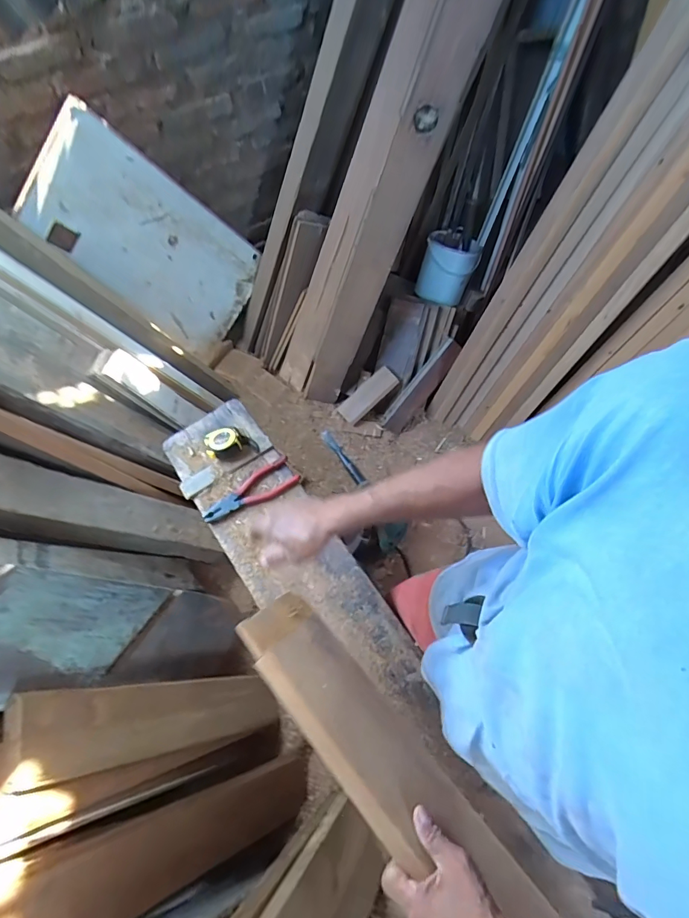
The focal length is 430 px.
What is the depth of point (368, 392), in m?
1.510
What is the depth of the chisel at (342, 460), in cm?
151.3
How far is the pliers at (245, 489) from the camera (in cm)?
84.5
